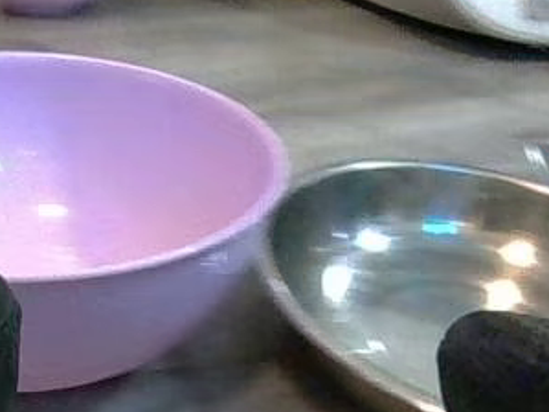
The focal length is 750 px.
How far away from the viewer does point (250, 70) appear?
478 mm

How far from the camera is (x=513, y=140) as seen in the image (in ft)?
1.42

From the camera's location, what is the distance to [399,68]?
0.53 meters

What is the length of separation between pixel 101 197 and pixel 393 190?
108 mm

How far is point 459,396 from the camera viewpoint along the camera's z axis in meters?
0.10

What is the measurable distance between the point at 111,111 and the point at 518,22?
418 mm

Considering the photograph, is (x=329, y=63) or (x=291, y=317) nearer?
(x=291, y=317)

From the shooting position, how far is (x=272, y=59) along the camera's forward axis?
50.4cm

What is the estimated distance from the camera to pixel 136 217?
0.24 meters

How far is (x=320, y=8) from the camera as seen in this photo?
0.65 metres

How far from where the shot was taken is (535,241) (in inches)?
11.27

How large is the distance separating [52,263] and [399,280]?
0.12 metres

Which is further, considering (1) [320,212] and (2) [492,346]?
(1) [320,212]

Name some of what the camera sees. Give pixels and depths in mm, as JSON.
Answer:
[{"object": "lilac bowl", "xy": [4, 192], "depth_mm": 238}]

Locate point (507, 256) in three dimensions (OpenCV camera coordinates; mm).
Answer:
(84, 19, 283)

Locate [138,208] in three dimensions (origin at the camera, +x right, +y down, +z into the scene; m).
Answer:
(-0.045, 0.001, 0.242)

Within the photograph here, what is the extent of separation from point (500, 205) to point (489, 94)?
9.02 inches

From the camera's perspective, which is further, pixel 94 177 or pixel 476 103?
pixel 476 103
